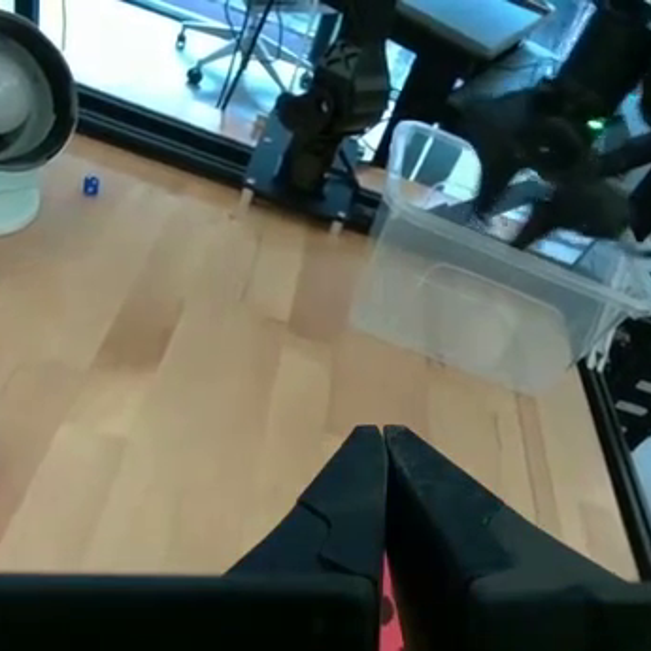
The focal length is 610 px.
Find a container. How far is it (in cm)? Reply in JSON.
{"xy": [502, 310], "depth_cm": 54.2}
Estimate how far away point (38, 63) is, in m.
0.46
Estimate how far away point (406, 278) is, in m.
0.54
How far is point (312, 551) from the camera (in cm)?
6.3
